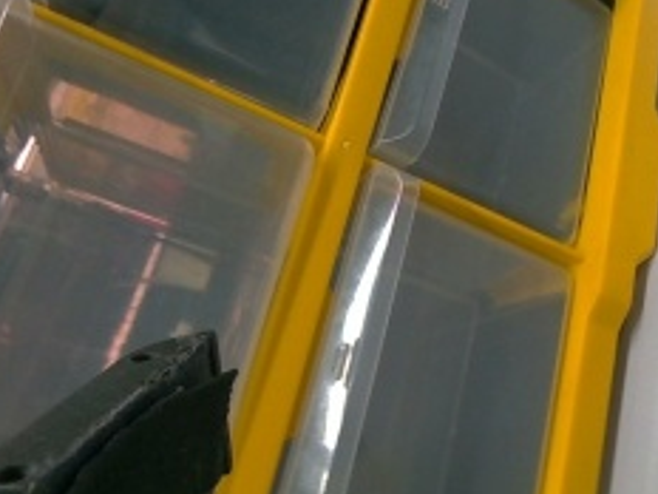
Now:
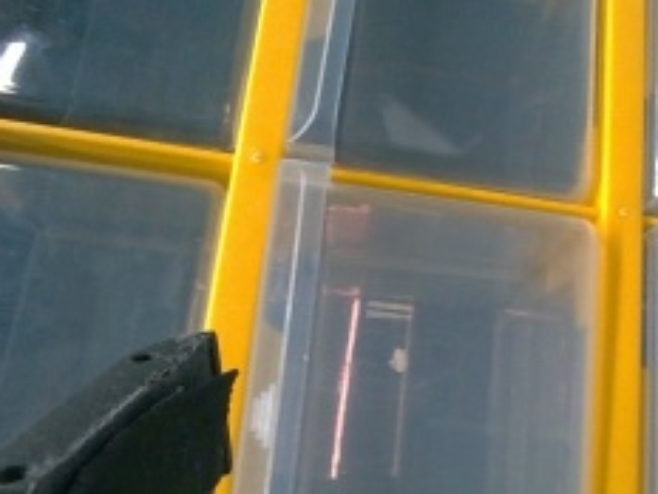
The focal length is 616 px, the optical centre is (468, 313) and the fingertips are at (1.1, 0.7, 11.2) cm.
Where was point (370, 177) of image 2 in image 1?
[86, 29]
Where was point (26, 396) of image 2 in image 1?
out of view
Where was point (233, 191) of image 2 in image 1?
out of view
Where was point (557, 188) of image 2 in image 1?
[292, 109]
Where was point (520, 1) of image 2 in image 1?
out of view
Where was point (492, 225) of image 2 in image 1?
[211, 119]
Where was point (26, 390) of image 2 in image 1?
out of view
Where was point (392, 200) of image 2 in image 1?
[105, 61]
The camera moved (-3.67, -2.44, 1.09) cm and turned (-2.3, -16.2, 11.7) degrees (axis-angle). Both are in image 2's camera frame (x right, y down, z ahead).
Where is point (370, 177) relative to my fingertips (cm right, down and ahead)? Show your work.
Match in image 1: (86, 29)
Lens distortion: small
Without the rotation = (86, 29) rotated by (2.3, 16.2, -11.7) degrees = (247, 96)
Parallax in x = 247 - 370 = -123 px
Pixels from centre = 247 - 468 = -221 px
Depth = (focal length × move right - pixels from centre × move ahead) / parallax = (616 × (-3.67) - (-221) × 1.09) / (-123) = (-2260.72 - (-240.89)) / (-123) = -2019.83 / (-123) = 16.4 cm
Right of the camera = (x - centre x) × depth / focal length = (370 - 468) × 16.4 / 616 = -2.6 cm
Down from the camera = (y - centre y) × depth / focal length = (177 - 313) × 16.4 / 616 = -3.6 cm
From the fingertips = (right, down, depth) - fingertips = (-2.6, -3.6, 16.4) - (1.1, 0.7, 11.2) = (-3.7, -4.3, 5.2) cm
Would the fingertips close on that exact spot? no
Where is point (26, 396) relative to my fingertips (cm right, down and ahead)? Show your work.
Match in image 1: out of view, so can't triangulate
Depth by eye ≈ 14.1 cm
Right of the camera = (x - centre x) × depth / focal length = (26 - 468) × 14.1 / 616 = -10.1 cm
Down from the camera = (y - centre y) × depth / focal length = (396 - 313) × 14.1 / 616 = 1.9 cm
From the fingertips = (right, down, depth) - fingertips = (-10.1, 1.9, 14.1) - (1.1, 0.7, 11.2) = (-11.2, 1.2, 2.9) cm
Would the fingertips close on that exact spot? no
